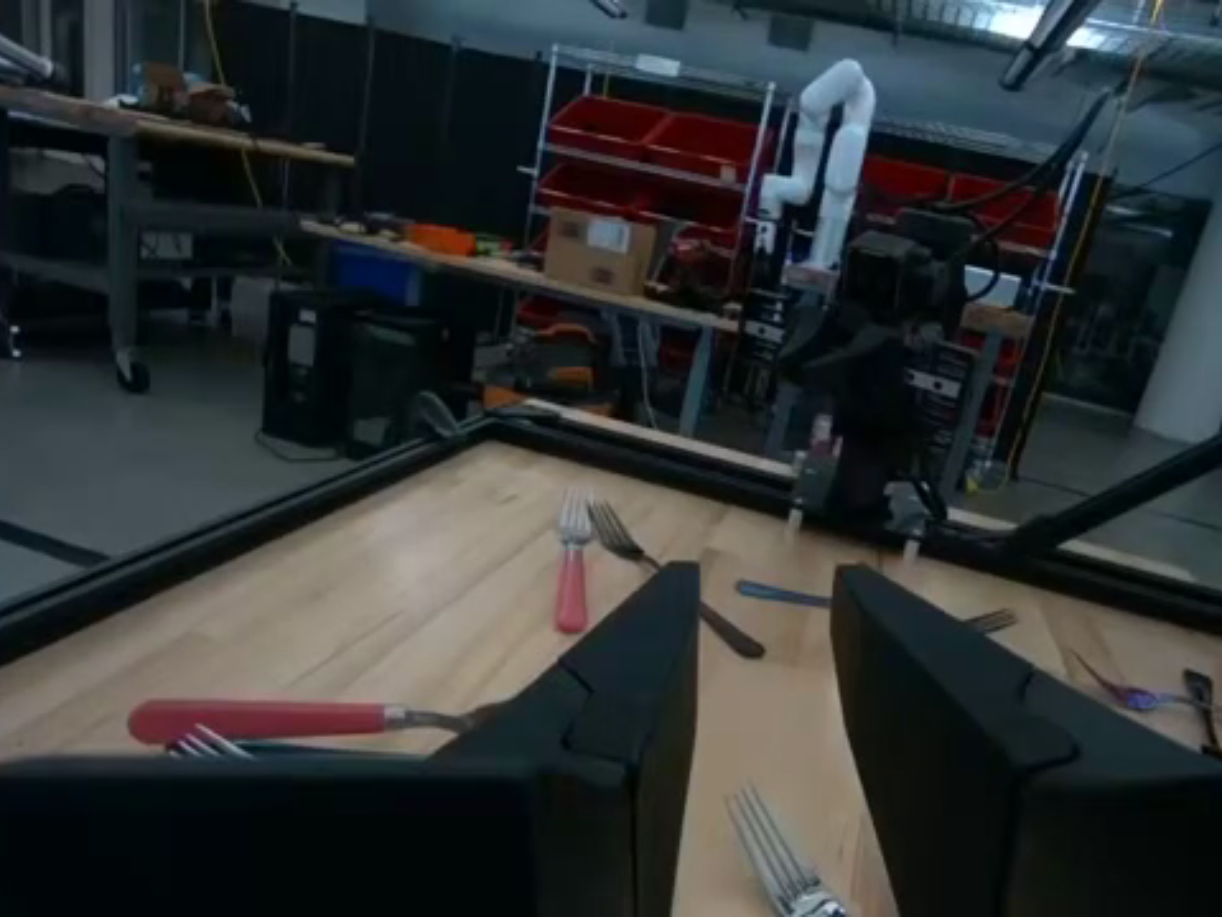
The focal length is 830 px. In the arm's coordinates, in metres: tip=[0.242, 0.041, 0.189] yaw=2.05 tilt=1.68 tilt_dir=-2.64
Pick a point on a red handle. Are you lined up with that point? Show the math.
Red handle: pixel (166, 722)
Going straight down, the gripper lands: below the image
Error right in the image ≈ -0.192 m
Error up in the image ≈ 0.194 m
Image right, in the arm's axes = (cos(yaw), sin(yaw)) = (cos(2.05), sin(2.05)) = (-0.461, 0.887)
Image up, in the arm's axes = (-sin(yaw), cos(yaw)) = (-0.887, -0.461)
Move = error right × image right + error up × image up = -0.192 × (-0.461, 0.887) + 0.194 × (-0.887, -0.461) = (-0.084, -0.260) m
Target = tip + move = (0.242, 0.041) + (-0.084, -0.260) = (0.158, -0.219) m
Distance to move = √((-0.084)² + (-0.260)²) = 0.273 m
Lined up (within 0.02 m)? 0.273 ≥ 0.02, so no
